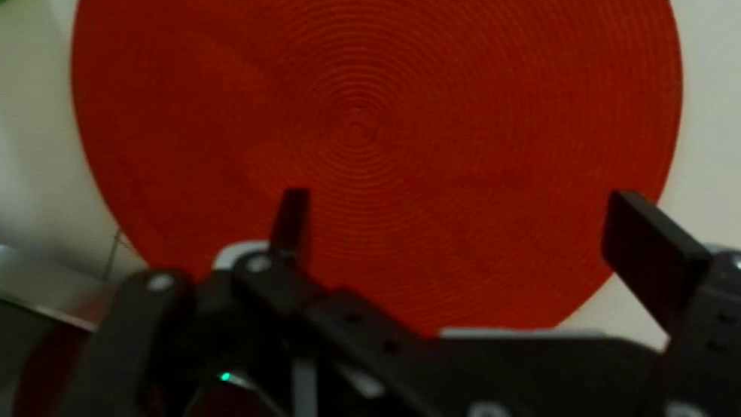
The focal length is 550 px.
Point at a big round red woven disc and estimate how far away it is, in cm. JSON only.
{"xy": [363, 63], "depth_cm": 33.2}
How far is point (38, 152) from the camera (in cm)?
37.9
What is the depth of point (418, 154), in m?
0.346
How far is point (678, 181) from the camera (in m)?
0.332
